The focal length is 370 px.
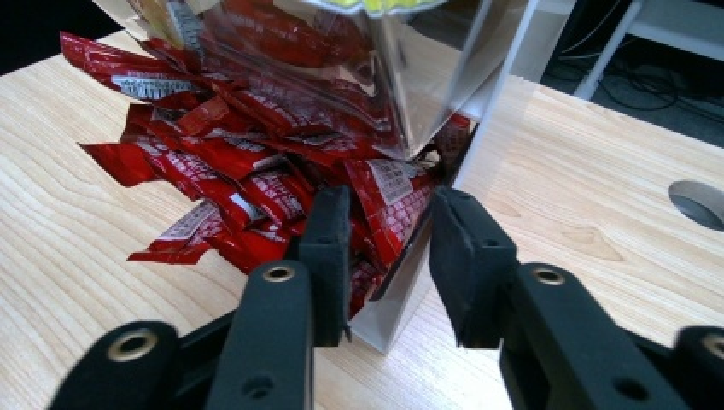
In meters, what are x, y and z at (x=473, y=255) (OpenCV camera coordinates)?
(0.023, 0.010, 0.075)

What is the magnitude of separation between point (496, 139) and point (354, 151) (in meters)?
0.065

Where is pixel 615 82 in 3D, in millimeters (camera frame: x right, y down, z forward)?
(1119, -536, 1621)

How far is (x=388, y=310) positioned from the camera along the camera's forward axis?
17.3 centimetres

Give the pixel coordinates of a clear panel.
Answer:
[359, 77]

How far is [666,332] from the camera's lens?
20.4 centimetres

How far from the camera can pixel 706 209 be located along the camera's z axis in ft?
0.909

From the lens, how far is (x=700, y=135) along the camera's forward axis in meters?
1.423

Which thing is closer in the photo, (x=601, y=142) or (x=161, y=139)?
(x=161, y=139)

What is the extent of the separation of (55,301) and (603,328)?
0.814 feet

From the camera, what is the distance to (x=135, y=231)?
0.753 ft

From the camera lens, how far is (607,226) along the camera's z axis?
0.826 ft

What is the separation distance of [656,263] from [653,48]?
2.033 meters

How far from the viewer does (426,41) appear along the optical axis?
71 millimetres

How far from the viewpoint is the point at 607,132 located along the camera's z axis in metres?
0.321

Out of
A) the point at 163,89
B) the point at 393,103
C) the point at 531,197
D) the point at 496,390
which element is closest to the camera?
the point at 393,103

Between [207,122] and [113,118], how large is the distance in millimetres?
241

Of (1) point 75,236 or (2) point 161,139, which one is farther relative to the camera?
(1) point 75,236
